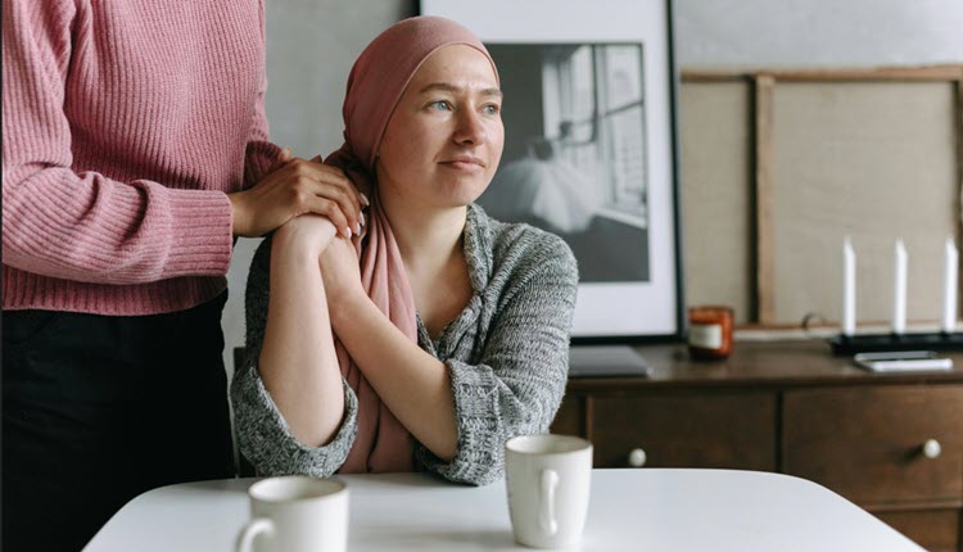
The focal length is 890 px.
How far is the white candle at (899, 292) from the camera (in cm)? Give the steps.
Edges: (902, 240), (898, 333)
True span ≈ 20.6 cm
Span in the image = √((902 - 898)² + (333 - 240)²) = 93 px
Depth = focal length · true span / span in the image = 890 · 20.6 / 93 = 197.1 cm
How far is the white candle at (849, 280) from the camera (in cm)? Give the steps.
Edges: (849, 237), (848, 335)
True span ≈ 21.8 cm
Span in the image = √((849 - 848)² + (335 - 237)²) = 98 px
Depth = focal length · true span / span in the image = 890 · 21.8 / 98 = 198.0 cm
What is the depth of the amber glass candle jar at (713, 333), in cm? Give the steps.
Edges: (710, 305), (710, 360)
True span ≈ 11.7 cm
Span in the image = 360 - 305 = 55 px
Depth = focal length · true span / span in the image = 890 · 11.7 / 55 = 189.3 cm
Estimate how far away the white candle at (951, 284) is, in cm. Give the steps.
Edges: (952, 237), (949, 332)
True span ≈ 21.0 cm
Span in the image = √((952 - 949)² + (332 - 237)²) = 95 px
Depth = focal length · true span / span in the image = 890 · 21.0 / 95 = 196.7 cm
